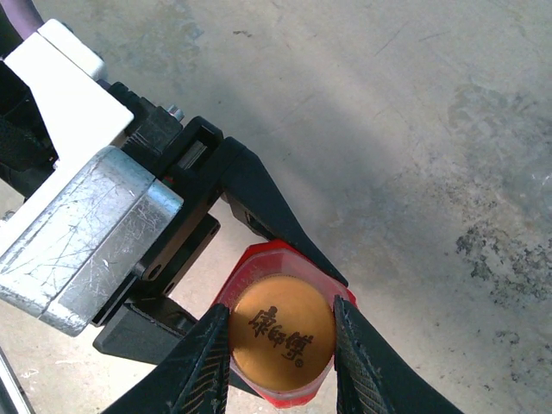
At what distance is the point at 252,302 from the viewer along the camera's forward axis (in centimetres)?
9.2

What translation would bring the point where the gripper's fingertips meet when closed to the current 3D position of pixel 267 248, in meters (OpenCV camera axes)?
(-0.005, -0.013, 0.054)

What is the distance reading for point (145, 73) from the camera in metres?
0.374

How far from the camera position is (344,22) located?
0.396 m

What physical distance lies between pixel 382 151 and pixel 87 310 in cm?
31.8

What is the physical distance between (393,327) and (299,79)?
0.883 ft

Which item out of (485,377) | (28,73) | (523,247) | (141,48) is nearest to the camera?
(28,73)

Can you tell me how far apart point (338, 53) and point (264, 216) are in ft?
0.989

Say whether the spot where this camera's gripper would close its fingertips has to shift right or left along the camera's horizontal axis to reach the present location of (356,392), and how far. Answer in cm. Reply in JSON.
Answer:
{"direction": "right", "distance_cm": 1.7}

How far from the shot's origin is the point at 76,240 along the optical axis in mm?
82

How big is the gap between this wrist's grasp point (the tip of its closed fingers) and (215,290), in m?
0.223

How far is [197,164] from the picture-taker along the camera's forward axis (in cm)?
15.4

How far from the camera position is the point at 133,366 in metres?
0.288

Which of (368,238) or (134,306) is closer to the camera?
(134,306)

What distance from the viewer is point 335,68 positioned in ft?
1.237

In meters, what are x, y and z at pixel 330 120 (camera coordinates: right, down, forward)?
(0.058, -0.090, 0.358)

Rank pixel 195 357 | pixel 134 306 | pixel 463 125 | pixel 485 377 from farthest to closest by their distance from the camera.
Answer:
pixel 463 125 → pixel 485 377 → pixel 134 306 → pixel 195 357

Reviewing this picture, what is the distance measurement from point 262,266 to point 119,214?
7.3 cm

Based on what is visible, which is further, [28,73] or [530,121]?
[530,121]

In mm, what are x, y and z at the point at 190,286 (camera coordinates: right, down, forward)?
(-78, 74, 307)

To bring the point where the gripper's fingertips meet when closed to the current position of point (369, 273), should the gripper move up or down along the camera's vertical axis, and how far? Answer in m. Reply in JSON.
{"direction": "down", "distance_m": 0.031}

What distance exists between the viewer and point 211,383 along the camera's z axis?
79mm

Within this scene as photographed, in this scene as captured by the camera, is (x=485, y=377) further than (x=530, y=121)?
No

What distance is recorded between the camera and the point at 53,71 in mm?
86

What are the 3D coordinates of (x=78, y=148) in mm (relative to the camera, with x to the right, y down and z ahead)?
(-51, -15, 87)

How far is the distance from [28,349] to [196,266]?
15.9cm

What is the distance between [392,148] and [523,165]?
0.137 m
